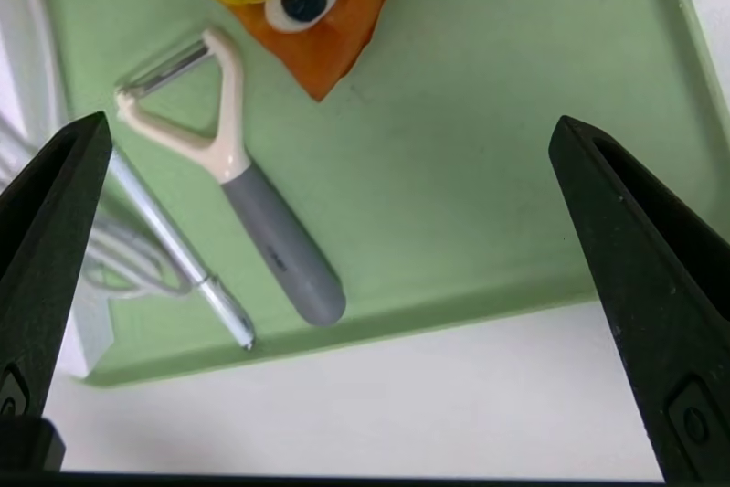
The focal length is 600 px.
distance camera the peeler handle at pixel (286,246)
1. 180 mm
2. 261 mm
2
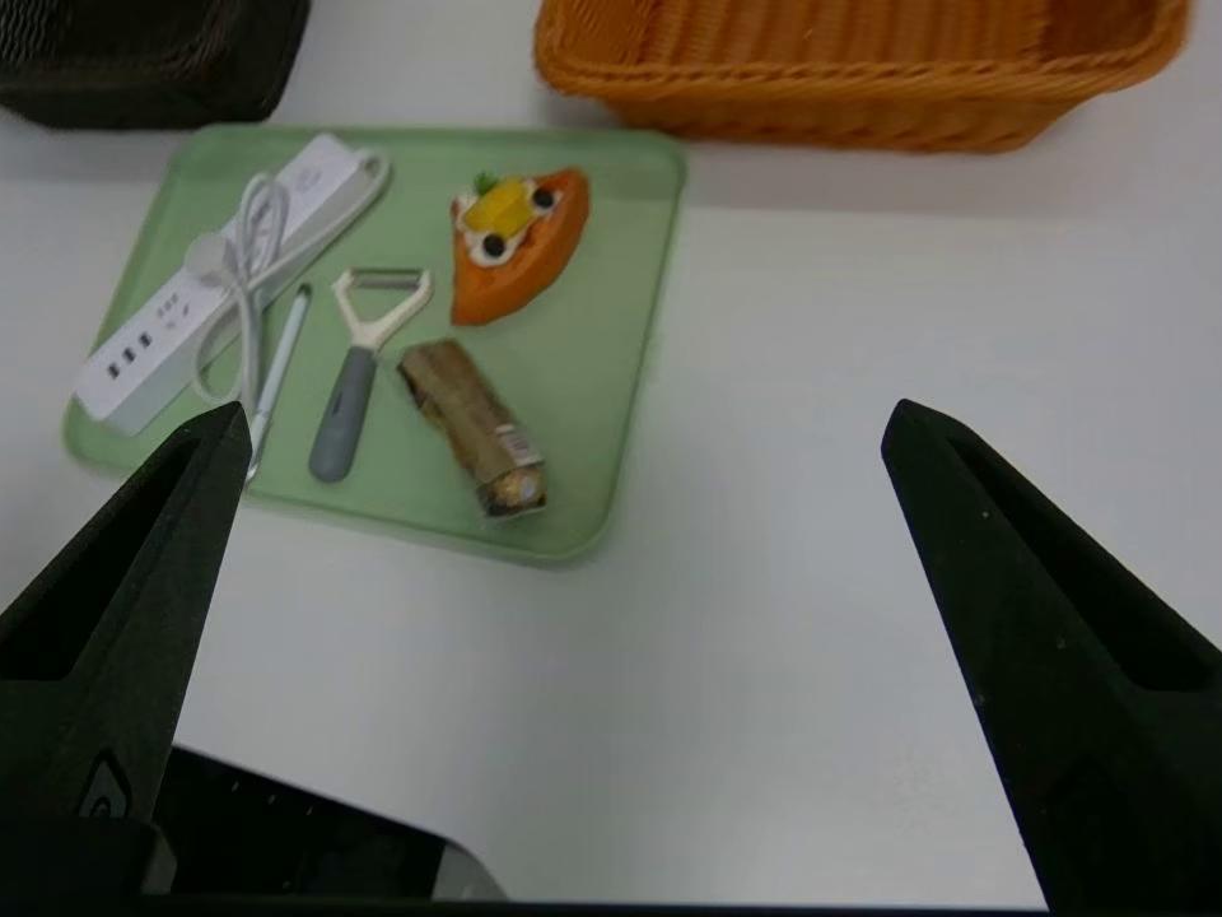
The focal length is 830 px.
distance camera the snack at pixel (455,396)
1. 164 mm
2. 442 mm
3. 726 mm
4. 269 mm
2
